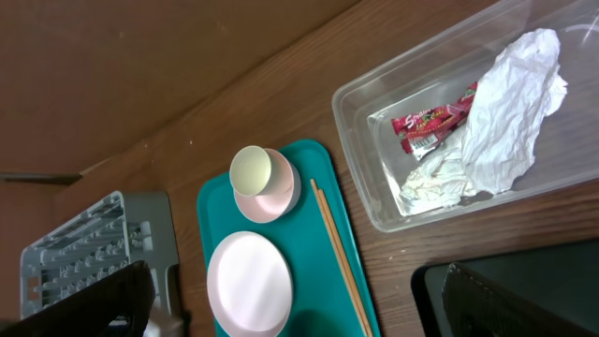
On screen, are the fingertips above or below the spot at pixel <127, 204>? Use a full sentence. The fingertips appear below the spot at pixel <127, 204> in the camera image.
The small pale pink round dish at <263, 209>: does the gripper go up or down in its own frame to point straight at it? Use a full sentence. To aim directly at the small pale pink round dish at <263, 209>, the end effector must shift, in its own frame, down.
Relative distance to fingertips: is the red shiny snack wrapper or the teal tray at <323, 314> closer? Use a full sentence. Given the red shiny snack wrapper and the teal tray, the closer one to the gripper is the red shiny snack wrapper.
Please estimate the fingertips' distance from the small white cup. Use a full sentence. Right now, the small white cup is 36.0 centimetres from the gripper tips.
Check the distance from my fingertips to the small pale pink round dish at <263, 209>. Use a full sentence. The separation between the fingertips and the small pale pink round dish at <263, 209> measures 40.1 centimetres.
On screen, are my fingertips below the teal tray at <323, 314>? No.
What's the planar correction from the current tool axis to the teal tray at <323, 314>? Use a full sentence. To center the teal tray at <323, 314> on the tool axis, the gripper moves 3.9 centimetres to the right and 32.6 centimetres down.
